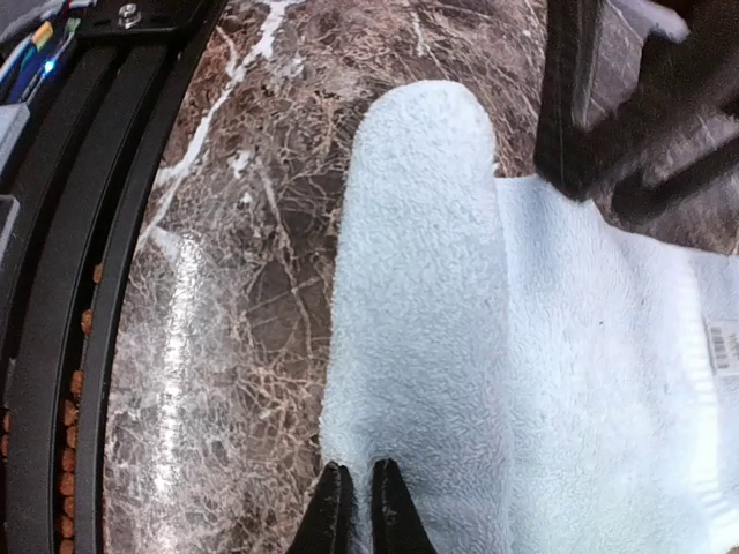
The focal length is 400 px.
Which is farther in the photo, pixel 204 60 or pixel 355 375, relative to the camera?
pixel 204 60

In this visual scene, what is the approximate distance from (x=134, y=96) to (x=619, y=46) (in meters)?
0.371

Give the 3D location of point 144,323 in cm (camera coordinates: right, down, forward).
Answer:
(-6.9, 1.5, 11.5)

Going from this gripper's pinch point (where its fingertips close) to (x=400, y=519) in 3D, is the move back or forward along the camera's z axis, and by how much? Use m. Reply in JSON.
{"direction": "back", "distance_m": 0.028}

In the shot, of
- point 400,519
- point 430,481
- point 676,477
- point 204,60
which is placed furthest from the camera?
point 204,60

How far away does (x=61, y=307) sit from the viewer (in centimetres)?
11.0

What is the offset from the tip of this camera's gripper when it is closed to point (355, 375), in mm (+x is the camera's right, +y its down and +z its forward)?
(-1, -28, 1)

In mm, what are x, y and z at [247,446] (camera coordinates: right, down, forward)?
(-33, 50, 108)

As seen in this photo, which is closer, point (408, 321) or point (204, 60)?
point (408, 321)

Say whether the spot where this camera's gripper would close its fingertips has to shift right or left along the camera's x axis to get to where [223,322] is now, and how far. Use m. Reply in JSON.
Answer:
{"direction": "left", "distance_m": 0.043}

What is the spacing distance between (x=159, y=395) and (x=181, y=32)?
0.167 metres

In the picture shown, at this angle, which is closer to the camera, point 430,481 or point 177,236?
point 430,481

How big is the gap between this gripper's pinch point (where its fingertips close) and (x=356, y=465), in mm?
10

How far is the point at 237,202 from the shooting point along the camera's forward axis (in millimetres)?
136

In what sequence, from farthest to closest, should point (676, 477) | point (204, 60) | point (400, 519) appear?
1. point (204, 60)
2. point (676, 477)
3. point (400, 519)

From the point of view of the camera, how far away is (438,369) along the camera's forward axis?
9.5cm

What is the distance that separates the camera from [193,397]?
0.110 metres

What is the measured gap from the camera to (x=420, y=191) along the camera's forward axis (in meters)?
0.100

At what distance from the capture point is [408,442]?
90 millimetres

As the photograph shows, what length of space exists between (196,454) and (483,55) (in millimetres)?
237

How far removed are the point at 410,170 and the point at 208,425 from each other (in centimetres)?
9.4

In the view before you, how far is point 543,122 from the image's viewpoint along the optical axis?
0.077 meters

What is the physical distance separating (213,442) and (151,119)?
130 mm

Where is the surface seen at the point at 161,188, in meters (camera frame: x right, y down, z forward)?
(-0.074, -0.033, 0.132)

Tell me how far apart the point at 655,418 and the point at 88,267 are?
0.223 m

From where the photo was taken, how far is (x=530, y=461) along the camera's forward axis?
10.9cm

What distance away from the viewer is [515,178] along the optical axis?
0.151m
